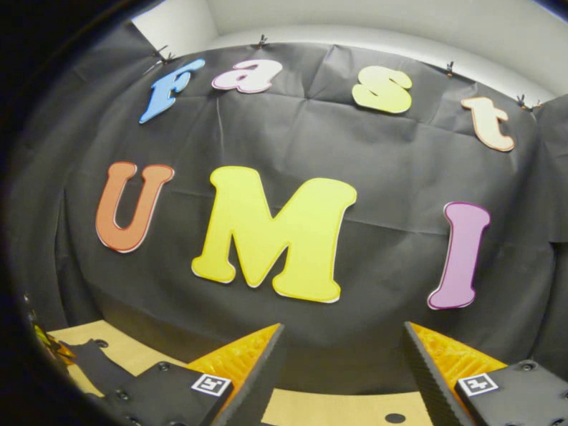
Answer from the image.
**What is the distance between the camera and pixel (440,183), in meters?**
0.522 m

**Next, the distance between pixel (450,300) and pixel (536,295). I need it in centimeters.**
41.5 cm

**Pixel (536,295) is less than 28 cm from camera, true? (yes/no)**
No

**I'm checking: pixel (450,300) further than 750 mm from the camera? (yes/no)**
No

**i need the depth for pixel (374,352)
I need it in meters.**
0.450 m

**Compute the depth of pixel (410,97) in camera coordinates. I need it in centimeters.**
62.4 cm

